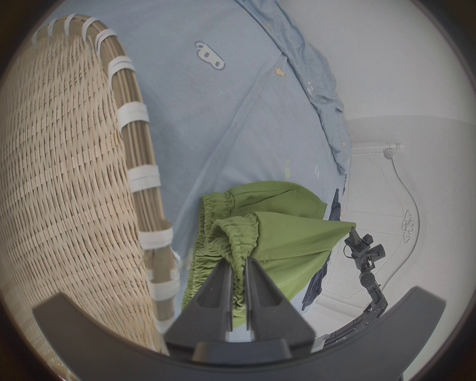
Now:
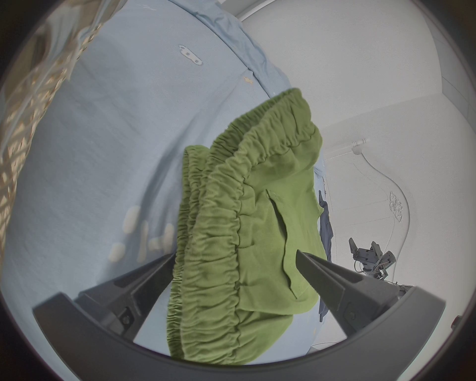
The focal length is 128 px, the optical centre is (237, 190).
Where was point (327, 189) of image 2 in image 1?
[347, 186]
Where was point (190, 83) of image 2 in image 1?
[206, 109]
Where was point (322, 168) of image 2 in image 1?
[346, 165]
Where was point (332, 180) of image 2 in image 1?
[355, 178]
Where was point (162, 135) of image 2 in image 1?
[181, 188]
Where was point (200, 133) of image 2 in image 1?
[215, 177]
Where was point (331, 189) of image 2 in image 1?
[351, 187]
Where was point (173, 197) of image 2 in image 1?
[192, 235]
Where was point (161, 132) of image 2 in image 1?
[181, 186]
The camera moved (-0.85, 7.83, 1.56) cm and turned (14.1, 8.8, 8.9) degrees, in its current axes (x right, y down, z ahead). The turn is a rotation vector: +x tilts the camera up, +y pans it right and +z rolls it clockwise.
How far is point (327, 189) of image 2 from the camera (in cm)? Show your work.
Same point in image 1: (347, 186)
Lens distortion: too large to triangulate
Depth ≈ 100.4 cm
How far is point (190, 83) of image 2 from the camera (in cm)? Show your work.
Same point in image 1: (206, 109)
Lens distortion: too large to triangulate
Depth ≈ 12.1 cm
